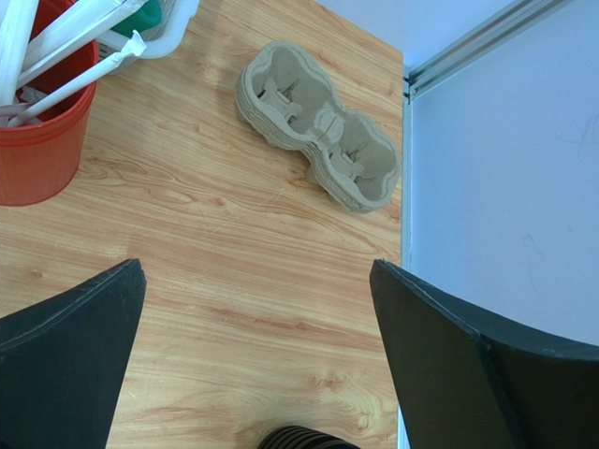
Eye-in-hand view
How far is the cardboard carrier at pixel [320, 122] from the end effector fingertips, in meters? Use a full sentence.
The Euclidean distance from the gripper fingertips to the cardboard carrier at pixel [320, 122] is 0.316 meters.
